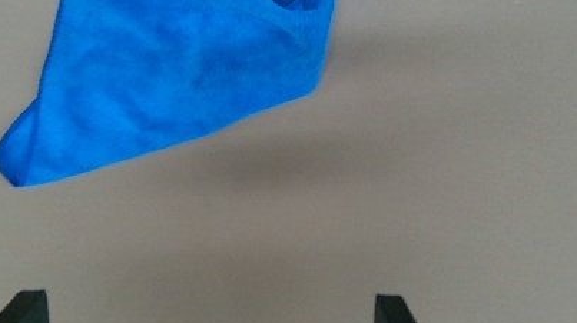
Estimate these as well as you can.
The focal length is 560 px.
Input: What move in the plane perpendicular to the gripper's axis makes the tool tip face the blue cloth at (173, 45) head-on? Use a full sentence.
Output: To line the gripper up with the blue cloth, it should move 49 mm to the left and 75 mm up.
